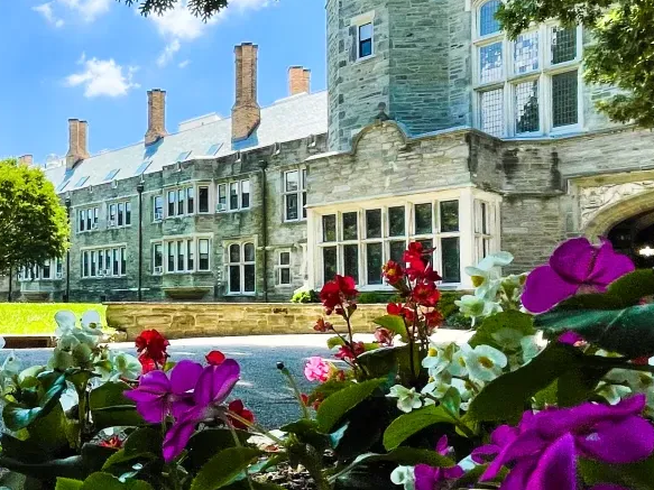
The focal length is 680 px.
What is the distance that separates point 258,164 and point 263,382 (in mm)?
15925

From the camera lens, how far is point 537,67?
13516mm

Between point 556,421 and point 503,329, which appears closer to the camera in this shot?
point 556,421

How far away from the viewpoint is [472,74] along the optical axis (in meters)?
14.3

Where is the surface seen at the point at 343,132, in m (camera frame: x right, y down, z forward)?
(0.18, -2.35, 14.95)

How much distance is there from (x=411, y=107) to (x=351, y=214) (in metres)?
2.38

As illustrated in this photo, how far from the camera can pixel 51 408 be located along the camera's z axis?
0.81 meters

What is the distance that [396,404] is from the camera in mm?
916

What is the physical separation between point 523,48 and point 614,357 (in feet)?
45.8

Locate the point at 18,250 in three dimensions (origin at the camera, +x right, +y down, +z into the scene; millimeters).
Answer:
(-12028, 224, 24432)

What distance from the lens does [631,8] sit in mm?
5636

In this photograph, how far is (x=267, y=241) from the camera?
19.7 meters

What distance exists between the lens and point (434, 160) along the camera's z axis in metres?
12.7

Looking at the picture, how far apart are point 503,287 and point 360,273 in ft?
42.0

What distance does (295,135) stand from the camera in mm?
21857

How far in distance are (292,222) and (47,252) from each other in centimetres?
1159

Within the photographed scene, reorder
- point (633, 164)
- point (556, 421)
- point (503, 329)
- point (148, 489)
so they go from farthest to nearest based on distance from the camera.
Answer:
point (633, 164) → point (503, 329) → point (148, 489) → point (556, 421)

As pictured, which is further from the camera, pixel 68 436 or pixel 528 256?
pixel 528 256

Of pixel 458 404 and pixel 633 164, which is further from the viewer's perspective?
pixel 633 164

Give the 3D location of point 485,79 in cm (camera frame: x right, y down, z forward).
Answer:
(278, -314, 1416)

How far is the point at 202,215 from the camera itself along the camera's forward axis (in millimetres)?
21621

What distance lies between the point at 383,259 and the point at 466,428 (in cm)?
1321

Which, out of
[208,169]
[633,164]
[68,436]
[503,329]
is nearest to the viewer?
[503,329]
